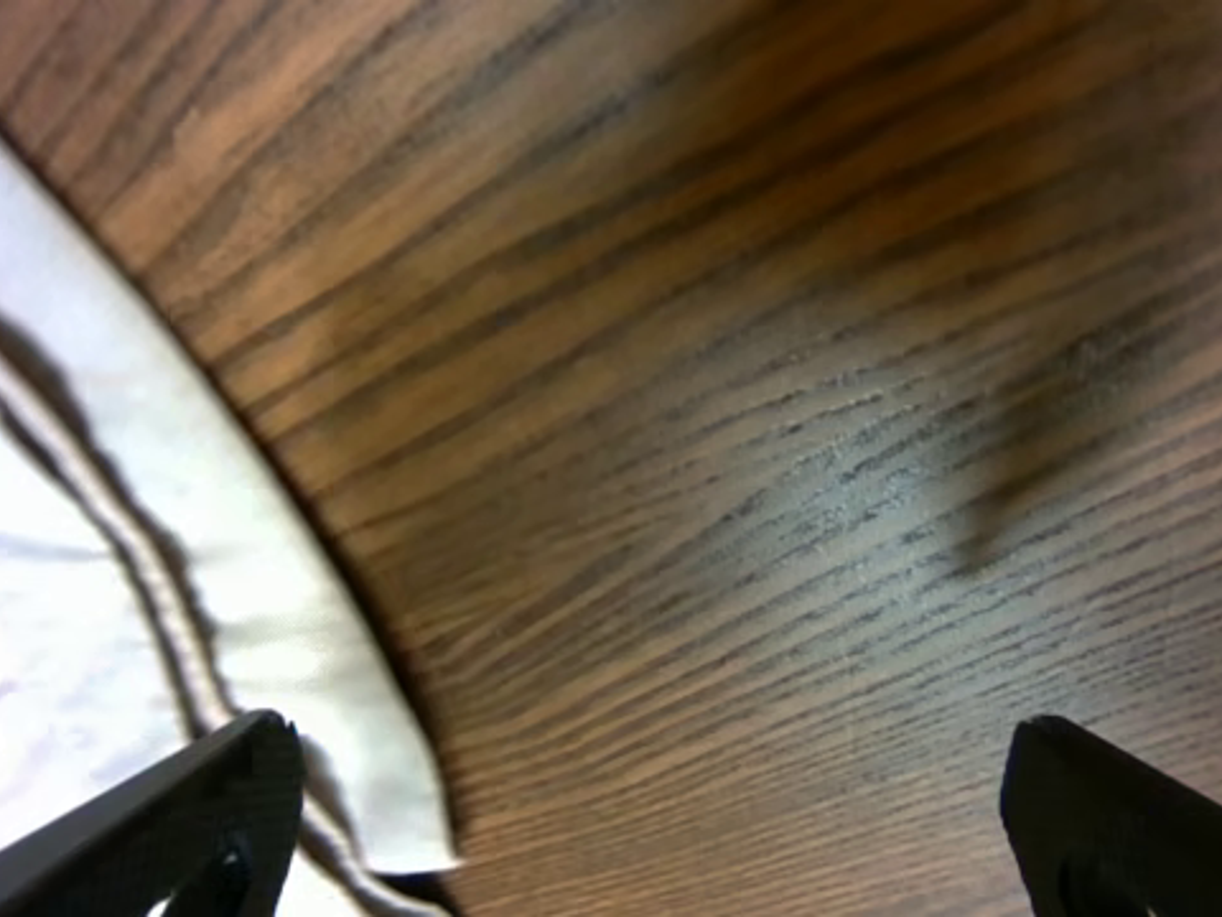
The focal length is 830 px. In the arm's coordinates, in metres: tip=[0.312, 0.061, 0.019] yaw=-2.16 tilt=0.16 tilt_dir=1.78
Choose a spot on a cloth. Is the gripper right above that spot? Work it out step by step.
Cloth: at (75, 523)
Where the gripper would land: (674, 594)
Offset right in the image: about -0.095 m
Offset up in the image: about 0.003 m
Image right, in the arm's axes = (cos(yaw), sin(yaw)) = (cos(-2.16), sin(-2.16)) = (-0.556, -0.831)
Image up, in the arm's axes = (-sin(yaw), cos(yaw)) = (0.831, -0.556)
Move = offset right * image right + offset up * image up = -0.095 * (-0.556, -0.831) + 0.003 * (0.831, -0.556) = (0.055, 0.077) m
Target = tip + move = (0.312, 0.061) + (0.055, 0.077) = (0.367, 0.138) m
Distance to move = sqrt(0.055^2 + 0.077^2) = 0.095 m
Lined up (within 0.02 m)? 0.095 >= 0.02, so no
